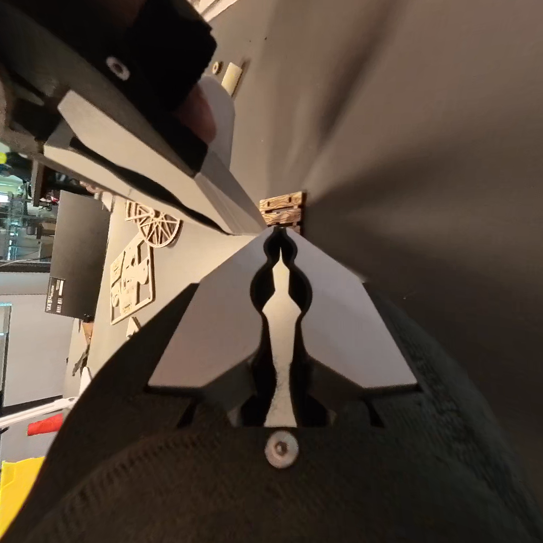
the point at <443, 239> range from camera: 9.7 cm
the point at <399, 177> distance to camera: 10.9 cm
the point at <269, 402> range from camera: 16.2 cm
